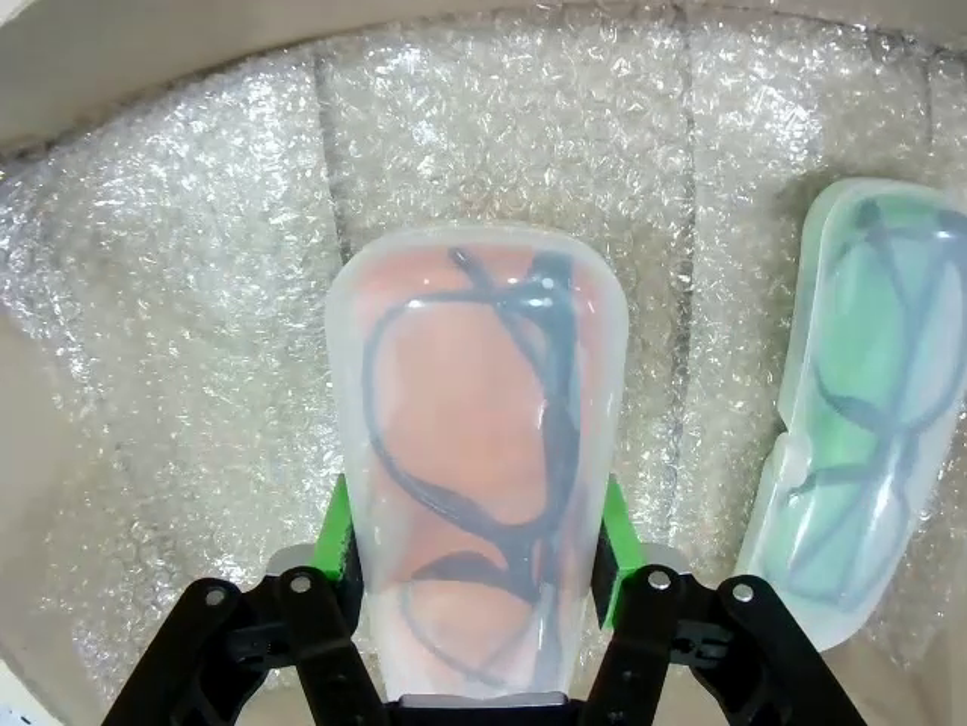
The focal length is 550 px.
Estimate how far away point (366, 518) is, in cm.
11.9
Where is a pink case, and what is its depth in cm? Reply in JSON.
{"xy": [470, 456], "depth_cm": 11.2}
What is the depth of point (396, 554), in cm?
12.1
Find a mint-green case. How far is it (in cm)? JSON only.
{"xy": [869, 394], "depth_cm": 12.6}
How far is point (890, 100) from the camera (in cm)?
10.9
